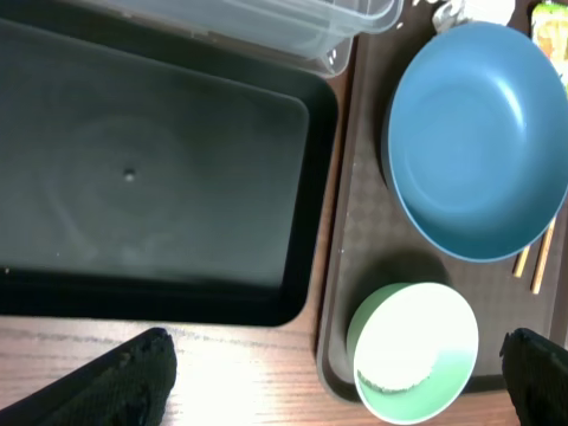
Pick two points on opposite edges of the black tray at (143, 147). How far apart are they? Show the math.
True size ≈ 19.3 cm
Edge pixels: (136, 318), (147, 29)
Size in pixels = √((147 - 136)² + (318 - 29)²) = 289 px
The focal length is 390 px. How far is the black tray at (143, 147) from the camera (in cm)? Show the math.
Depth = focal length × true size / size in pixels = 390 × 19.3 / 289 = 26.0 cm
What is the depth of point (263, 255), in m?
0.31
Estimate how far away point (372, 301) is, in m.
0.33
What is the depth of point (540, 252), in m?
0.42
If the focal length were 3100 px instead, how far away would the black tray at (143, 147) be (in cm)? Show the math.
Depth = focal length × true size / size in pixels = 3100 × 19.3 / 289 = 207.0 cm
